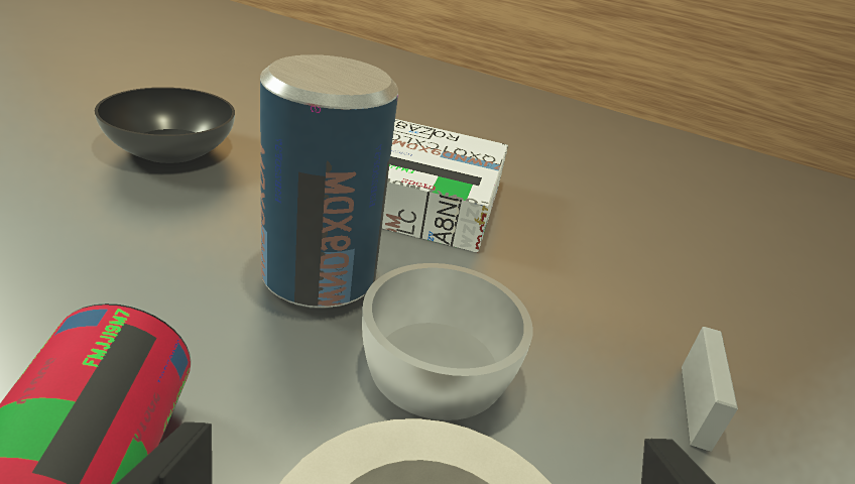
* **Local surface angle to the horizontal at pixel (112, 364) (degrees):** 23
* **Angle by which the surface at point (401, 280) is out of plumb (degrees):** 3
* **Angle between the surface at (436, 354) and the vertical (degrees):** 90
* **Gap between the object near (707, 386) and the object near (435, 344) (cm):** 9
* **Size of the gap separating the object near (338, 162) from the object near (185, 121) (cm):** 11
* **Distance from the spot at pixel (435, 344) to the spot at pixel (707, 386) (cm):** 13
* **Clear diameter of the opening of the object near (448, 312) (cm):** 7
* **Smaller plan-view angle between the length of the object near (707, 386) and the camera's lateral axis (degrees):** 73
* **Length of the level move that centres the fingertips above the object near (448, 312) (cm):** 13
